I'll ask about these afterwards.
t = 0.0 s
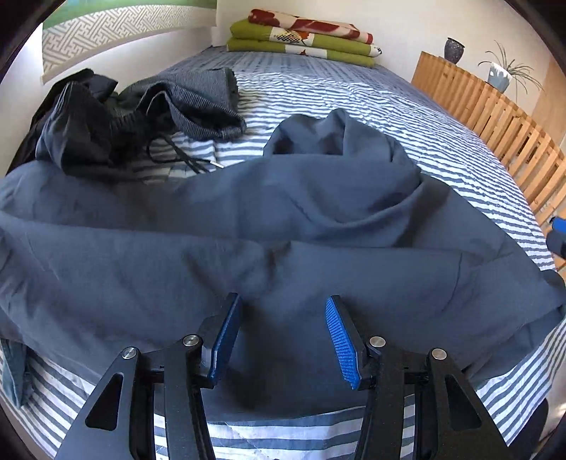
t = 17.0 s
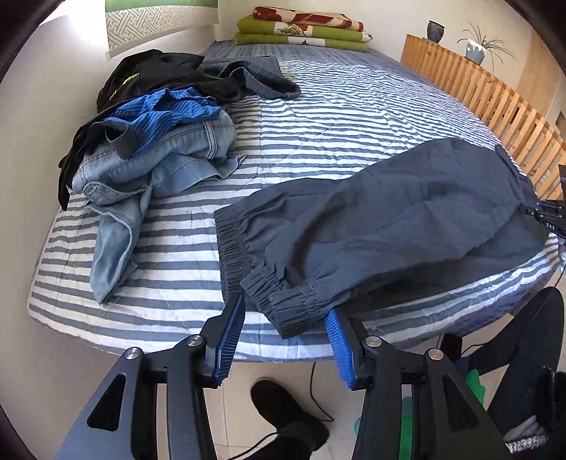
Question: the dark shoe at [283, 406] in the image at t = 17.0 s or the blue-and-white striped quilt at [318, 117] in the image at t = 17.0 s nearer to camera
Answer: the blue-and-white striped quilt

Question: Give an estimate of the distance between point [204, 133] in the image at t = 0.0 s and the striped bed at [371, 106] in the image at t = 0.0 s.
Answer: 0.373 m

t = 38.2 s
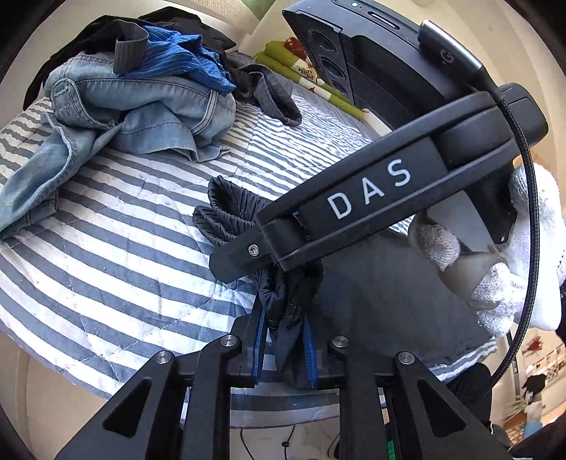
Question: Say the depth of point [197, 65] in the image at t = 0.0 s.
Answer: 0.617 m

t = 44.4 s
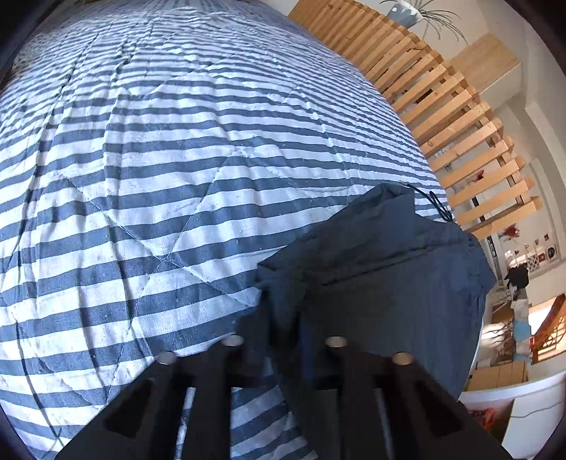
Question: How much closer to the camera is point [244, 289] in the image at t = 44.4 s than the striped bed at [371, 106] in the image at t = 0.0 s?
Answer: 0.281 m

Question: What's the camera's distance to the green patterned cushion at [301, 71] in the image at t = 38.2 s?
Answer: 1.019 m

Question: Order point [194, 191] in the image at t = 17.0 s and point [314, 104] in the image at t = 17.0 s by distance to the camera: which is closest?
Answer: point [194, 191] in the image at t = 17.0 s

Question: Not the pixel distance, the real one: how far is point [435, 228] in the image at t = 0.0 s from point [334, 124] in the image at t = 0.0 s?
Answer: 0.132 m

